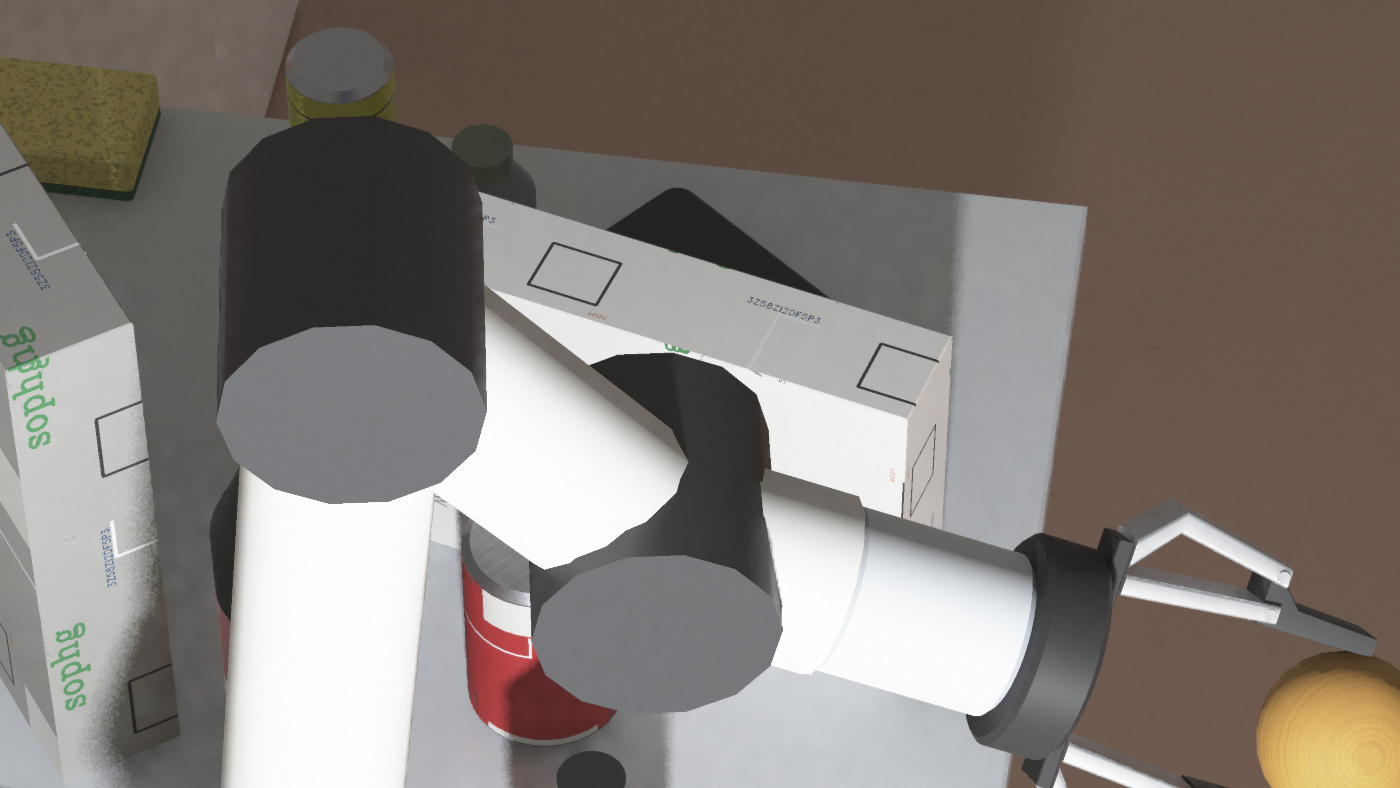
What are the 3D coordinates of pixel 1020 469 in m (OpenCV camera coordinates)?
(0.157, 0.037, 2.559)

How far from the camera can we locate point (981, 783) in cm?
242.9

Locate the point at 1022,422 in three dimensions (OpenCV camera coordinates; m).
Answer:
(0.159, 0.014, 2.580)

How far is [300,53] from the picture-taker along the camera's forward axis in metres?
2.563

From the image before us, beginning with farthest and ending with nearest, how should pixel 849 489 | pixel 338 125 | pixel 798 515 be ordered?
pixel 849 489, pixel 798 515, pixel 338 125

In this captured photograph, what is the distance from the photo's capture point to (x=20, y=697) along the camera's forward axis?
8.018 ft

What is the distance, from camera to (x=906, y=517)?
7.802 feet

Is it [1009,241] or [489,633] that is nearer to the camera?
[489,633]

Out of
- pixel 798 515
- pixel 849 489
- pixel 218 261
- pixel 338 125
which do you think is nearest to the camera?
pixel 338 125

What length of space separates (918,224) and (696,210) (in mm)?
114

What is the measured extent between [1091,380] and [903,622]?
177.8cm

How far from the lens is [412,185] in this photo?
1.763m

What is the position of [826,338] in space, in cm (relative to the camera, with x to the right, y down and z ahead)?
(5.7, -2.5, 235.6)

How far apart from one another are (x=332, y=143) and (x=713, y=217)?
0.905 meters

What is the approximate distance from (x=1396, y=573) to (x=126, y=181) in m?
1.186

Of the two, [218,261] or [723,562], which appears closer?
[723,562]

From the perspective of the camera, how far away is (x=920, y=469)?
7.795 feet

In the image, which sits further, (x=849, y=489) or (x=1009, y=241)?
(x=1009, y=241)

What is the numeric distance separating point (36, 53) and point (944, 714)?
4.547 ft

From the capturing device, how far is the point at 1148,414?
364.3 cm

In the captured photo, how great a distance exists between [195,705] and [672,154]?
140.9cm

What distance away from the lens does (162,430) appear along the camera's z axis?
101.41 inches

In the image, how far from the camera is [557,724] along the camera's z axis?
2426mm
